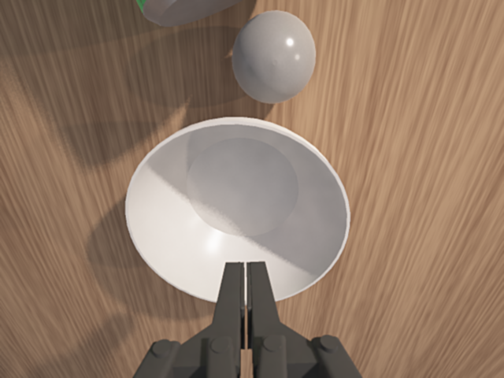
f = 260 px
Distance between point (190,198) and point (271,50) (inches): 4.6
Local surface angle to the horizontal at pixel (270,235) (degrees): 47
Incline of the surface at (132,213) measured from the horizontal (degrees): 85
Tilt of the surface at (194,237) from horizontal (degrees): 54
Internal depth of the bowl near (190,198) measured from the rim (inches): 1.8
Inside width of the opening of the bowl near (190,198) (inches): 4.8
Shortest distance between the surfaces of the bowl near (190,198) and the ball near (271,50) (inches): 0.4
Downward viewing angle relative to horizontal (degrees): 62
